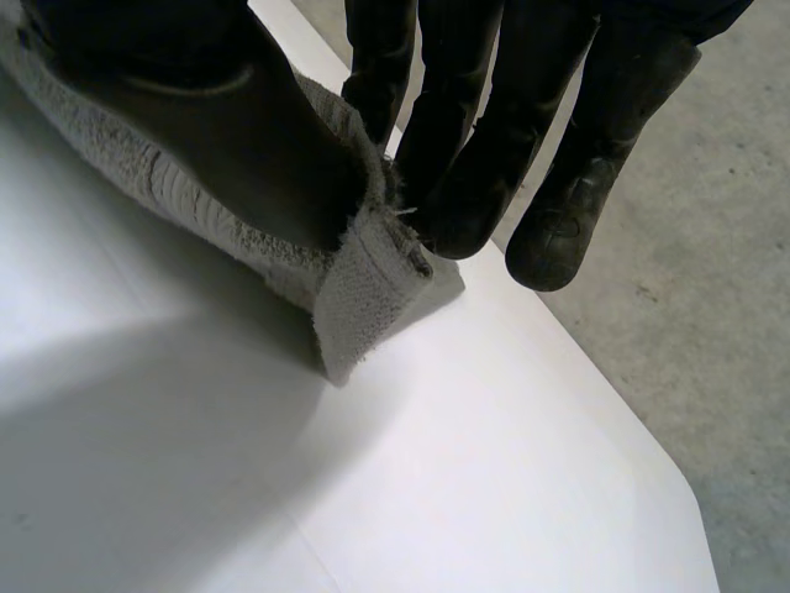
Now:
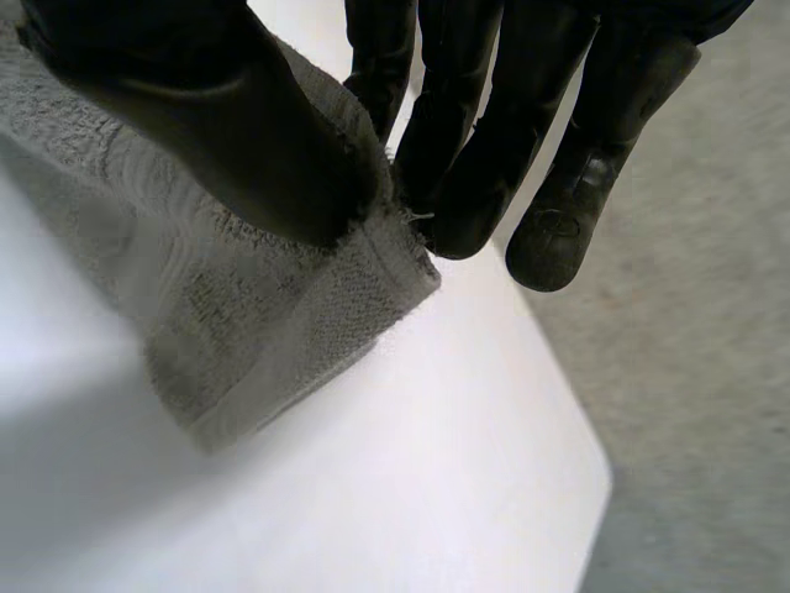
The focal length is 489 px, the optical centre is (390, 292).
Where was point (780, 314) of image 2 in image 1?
out of view
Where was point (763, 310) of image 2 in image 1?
out of view
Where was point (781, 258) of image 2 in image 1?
out of view
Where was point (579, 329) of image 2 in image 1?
[619, 333]
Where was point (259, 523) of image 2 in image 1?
out of view
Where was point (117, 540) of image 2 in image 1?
out of view
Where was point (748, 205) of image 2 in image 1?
out of view
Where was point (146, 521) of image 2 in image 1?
out of view
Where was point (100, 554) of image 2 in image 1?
out of view
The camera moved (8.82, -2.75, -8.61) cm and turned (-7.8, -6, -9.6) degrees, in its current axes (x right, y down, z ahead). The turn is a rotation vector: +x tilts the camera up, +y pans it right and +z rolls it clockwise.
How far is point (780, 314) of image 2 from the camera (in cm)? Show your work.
Match in image 1: out of view, so can't triangulate
Depth by eye ≈ 55.5 cm
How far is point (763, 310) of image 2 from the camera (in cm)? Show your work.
Match in image 1: out of view, so can't triangulate
Depth by eye ≈ 56.3 cm
